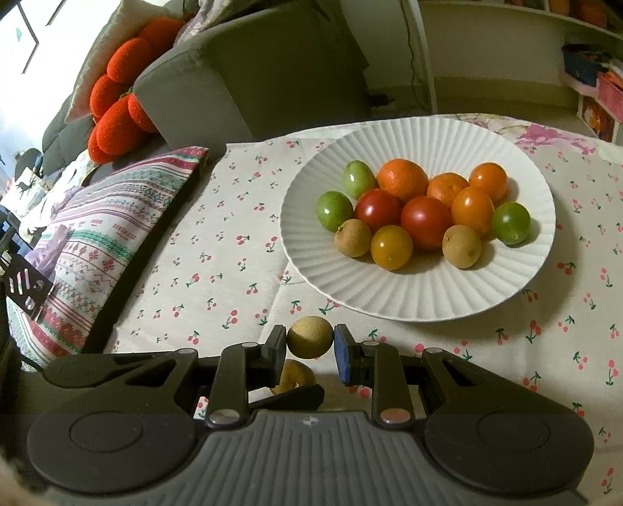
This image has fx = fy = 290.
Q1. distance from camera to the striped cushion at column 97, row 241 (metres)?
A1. The striped cushion at column 97, row 241 is at a depth of 0.302 m.

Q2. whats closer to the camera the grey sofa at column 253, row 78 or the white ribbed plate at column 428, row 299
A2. The nearer to the camera, of the grey sofa at column 253, row 78 and the white ribbed plate at column 428, row 299, is the white ribbed plate.

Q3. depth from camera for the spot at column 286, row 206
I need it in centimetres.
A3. The spot at column 286, row 206 sits 23.0 cm from the camera.

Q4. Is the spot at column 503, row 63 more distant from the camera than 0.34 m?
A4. Yes

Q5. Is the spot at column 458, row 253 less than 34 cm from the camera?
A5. Yes

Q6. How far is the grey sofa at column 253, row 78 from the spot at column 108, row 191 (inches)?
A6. The 3D distance between the grey sofa at column 253, row 78 and the spot at column 108, row 191 comes to 11.6 in.

